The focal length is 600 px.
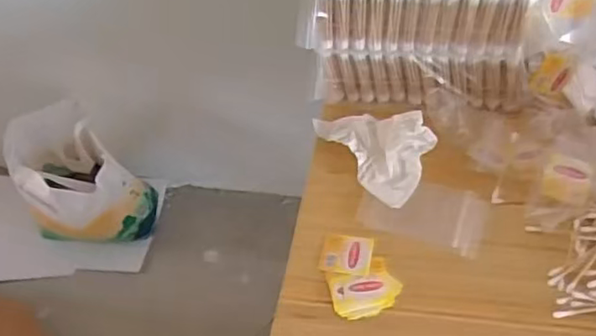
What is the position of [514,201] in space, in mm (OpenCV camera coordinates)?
(209, 32, 578)

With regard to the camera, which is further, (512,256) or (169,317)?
(169,317)

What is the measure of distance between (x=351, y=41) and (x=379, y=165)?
0.441ft

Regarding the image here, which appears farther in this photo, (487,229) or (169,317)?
(169,317)

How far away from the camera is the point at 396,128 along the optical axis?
0.61 meters

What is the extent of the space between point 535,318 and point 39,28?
8.545 ft

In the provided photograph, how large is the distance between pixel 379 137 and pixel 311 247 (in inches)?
5.51

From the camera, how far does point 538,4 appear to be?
0.56 m

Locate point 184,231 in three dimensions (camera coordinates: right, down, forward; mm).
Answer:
(-266, 148, 1404)

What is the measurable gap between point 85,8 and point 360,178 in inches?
92.96

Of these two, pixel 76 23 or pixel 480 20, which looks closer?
pixel 480 20

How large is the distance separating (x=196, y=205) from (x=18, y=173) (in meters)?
0.40

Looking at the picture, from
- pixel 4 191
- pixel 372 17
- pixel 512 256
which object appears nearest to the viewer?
pixel 512 256

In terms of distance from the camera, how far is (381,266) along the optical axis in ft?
1.81

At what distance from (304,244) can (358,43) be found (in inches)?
8.72

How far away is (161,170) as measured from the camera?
4.824 ft

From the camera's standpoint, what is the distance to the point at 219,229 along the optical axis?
4.456 ft

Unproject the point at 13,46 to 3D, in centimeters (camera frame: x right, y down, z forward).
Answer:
(-123.2, -52.4, 259.6)

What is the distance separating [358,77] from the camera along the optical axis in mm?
674

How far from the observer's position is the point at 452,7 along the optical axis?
1.893 ft

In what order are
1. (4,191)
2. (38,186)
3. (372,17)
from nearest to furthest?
1. (372,17)
2. (38,186)
3. (4,191)

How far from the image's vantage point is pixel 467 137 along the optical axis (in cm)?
62.8

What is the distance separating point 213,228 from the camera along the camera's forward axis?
1.37m
